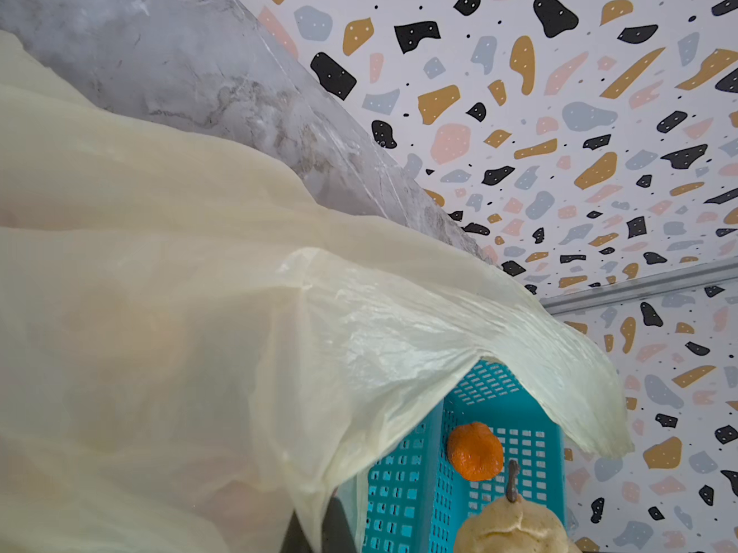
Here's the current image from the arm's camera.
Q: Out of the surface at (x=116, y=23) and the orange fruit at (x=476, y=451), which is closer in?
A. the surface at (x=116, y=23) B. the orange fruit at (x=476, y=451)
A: A
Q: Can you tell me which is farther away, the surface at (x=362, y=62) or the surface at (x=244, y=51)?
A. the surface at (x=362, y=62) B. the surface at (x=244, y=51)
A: A
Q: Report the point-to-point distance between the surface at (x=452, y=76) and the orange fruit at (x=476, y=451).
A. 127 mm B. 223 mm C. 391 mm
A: C
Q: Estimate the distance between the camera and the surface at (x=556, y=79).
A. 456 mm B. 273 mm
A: A
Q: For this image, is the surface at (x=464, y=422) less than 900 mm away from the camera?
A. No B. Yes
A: B
